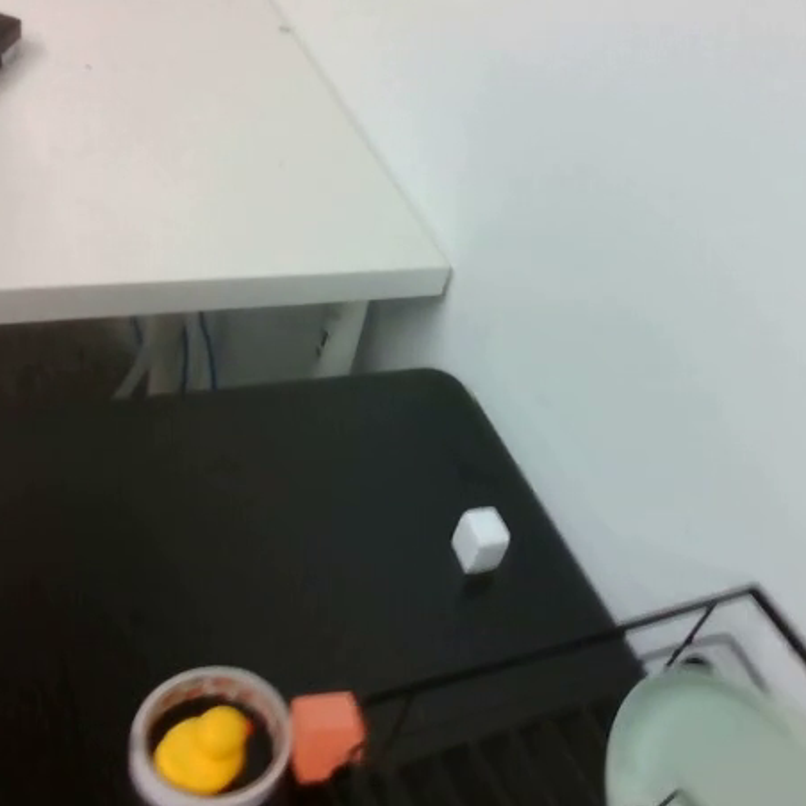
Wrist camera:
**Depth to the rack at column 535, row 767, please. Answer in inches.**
Around 27.6 in

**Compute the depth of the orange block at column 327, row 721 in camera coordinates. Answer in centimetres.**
Around 65.1 cm

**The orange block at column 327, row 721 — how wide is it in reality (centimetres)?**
Around 4.2 cm

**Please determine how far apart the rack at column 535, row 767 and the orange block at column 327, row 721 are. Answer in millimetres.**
Around 143 mm

